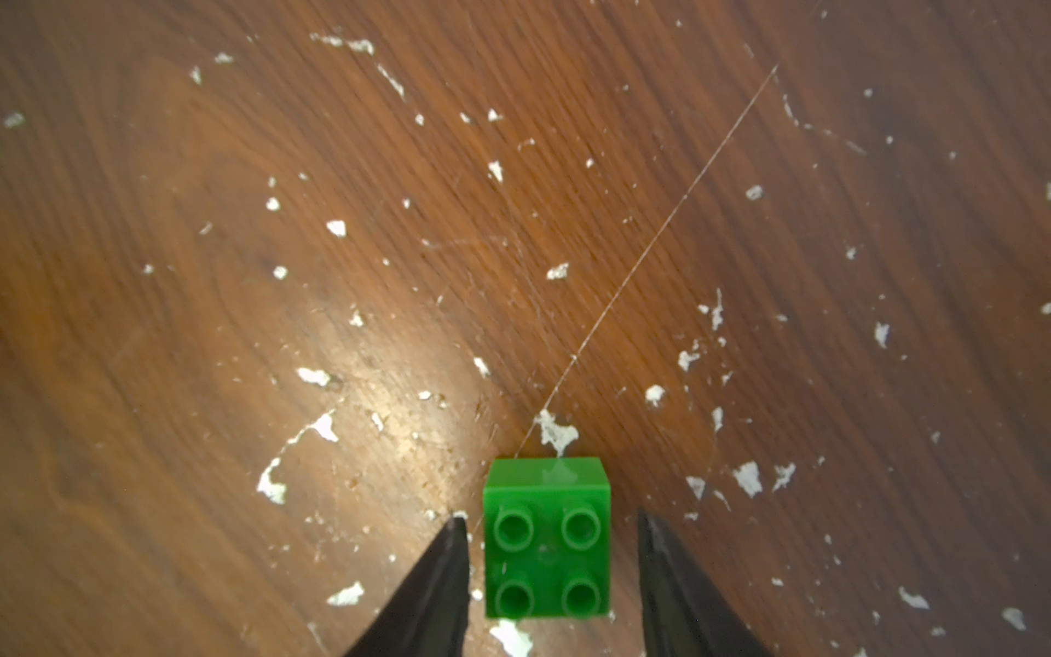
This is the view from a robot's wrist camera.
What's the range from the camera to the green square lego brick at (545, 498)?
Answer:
Approx. 9.0 centimeters
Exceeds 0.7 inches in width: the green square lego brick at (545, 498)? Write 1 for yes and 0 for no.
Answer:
1
